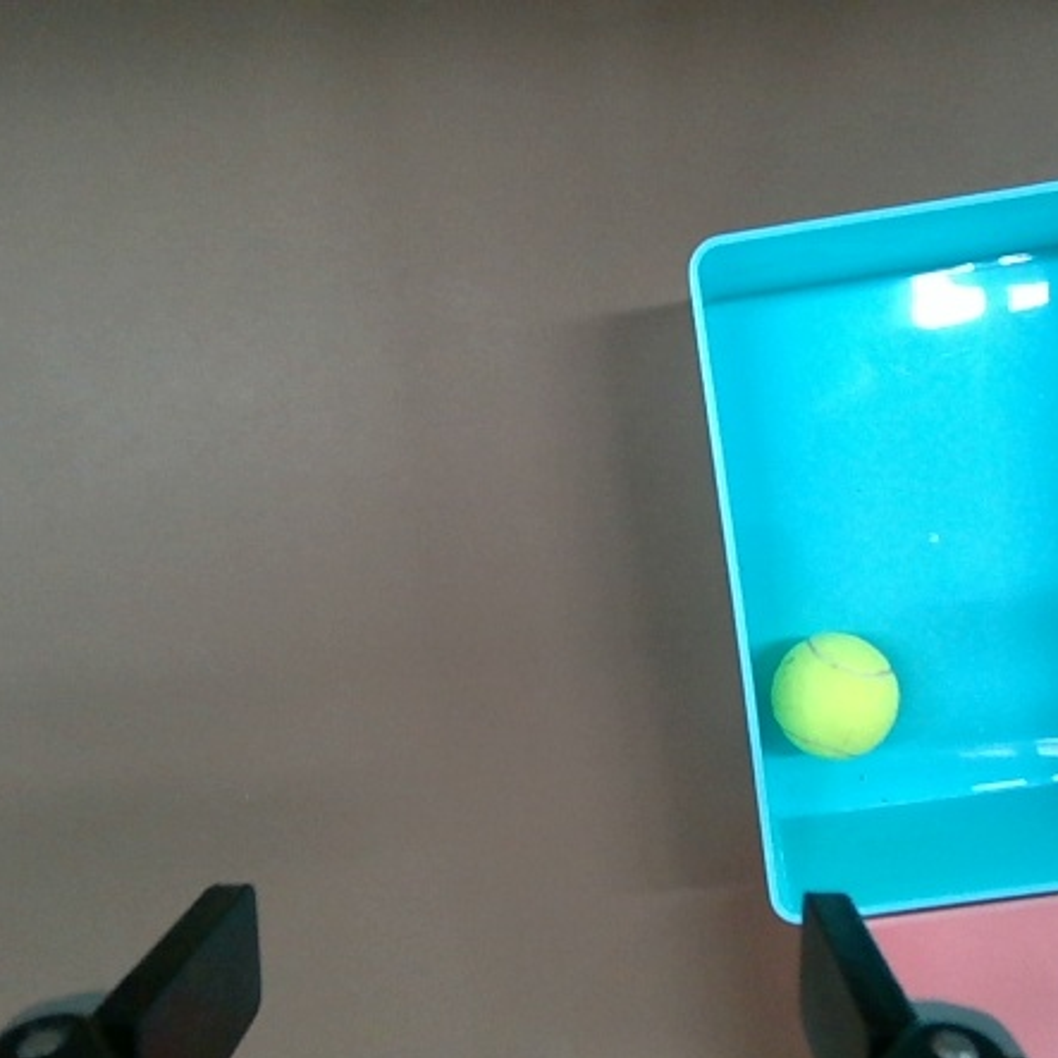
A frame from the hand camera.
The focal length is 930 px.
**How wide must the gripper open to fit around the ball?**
Around 0.064 m.

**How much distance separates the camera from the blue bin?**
Around 0.402 m.

